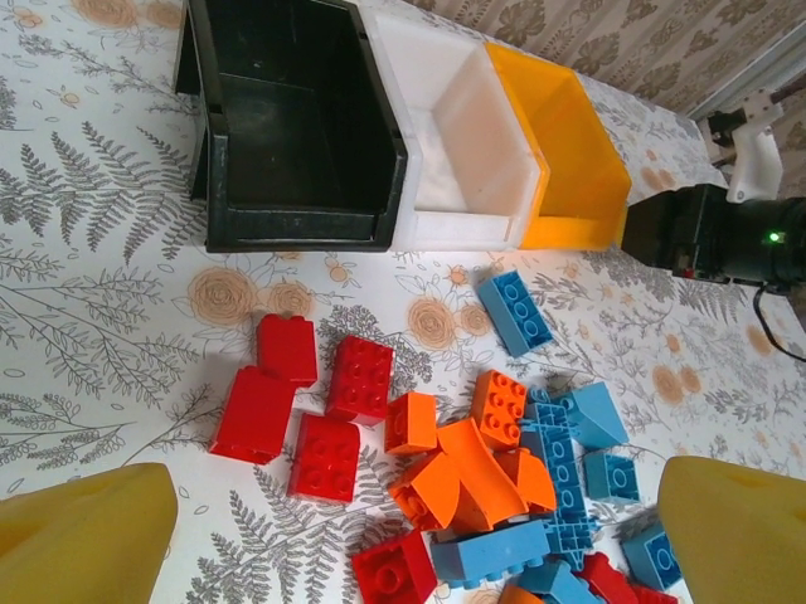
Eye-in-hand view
If the gripper moved left, as seen from its wrist camera, would that carry it toward the red lego at (325, 462)?
(1) no (2) yes
2

From the camera's point of view, which way should the gripper move to get away from the red lego at (325, 462), left or right?
(1) left (2) right
2

